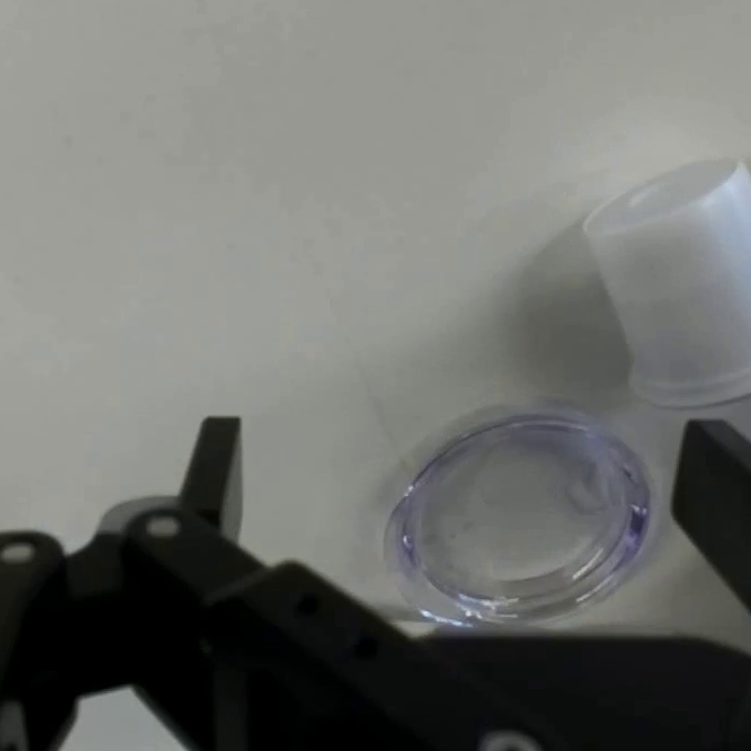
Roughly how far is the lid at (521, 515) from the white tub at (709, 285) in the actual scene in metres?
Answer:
0.103m
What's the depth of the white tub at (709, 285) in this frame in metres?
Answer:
0.182m
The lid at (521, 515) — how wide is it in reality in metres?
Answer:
0.086m
